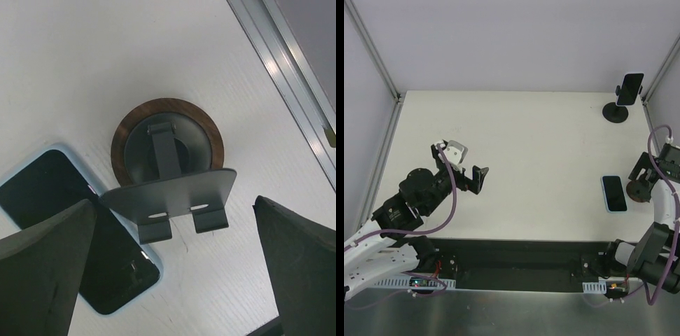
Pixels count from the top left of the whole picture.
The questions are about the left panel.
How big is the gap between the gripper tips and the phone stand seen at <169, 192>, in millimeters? 14 mm
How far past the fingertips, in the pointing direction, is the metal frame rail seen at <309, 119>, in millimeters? 108 mm
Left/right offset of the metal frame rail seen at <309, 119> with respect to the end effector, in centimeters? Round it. 12 cm to the right
